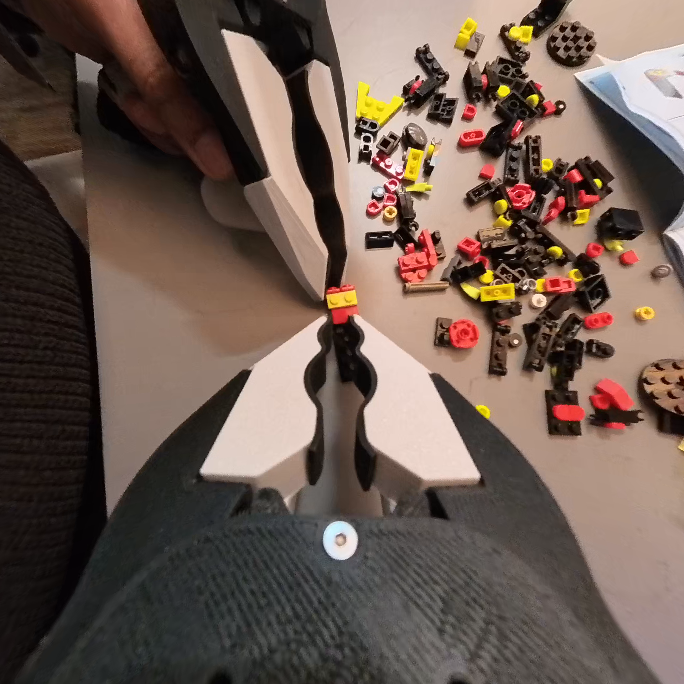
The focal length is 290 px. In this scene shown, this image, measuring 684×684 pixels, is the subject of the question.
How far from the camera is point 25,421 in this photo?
0.402 feet

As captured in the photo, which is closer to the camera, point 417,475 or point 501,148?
point 417,475

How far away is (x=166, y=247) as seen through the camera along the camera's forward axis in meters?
0.166

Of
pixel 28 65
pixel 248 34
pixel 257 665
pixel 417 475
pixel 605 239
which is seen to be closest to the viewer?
pixel 257 665

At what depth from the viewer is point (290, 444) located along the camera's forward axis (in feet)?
0.231

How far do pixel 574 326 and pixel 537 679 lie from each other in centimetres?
17.1

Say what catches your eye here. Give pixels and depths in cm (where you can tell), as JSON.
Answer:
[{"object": "long black plate", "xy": [344, 351]}, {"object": "instruction booklet", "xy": [647, 92], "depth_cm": 17.8}, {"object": "table", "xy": [185, 296], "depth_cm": 16.2}]

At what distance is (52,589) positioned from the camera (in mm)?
126

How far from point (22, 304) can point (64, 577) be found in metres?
0.123

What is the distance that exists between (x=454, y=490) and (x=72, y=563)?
0.580 feet

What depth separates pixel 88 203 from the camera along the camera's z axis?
168 millimetres

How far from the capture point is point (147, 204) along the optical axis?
0.556ft

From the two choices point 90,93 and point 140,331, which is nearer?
point 140,331

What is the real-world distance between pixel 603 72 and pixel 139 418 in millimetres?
361

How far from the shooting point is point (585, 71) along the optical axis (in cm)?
19.4

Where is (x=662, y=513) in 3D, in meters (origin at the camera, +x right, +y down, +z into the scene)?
(0.170, 0.091, 0.153)

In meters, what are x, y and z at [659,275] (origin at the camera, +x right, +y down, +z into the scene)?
(0.188, -0.039, 0.170)

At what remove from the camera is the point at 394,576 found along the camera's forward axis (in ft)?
0.149
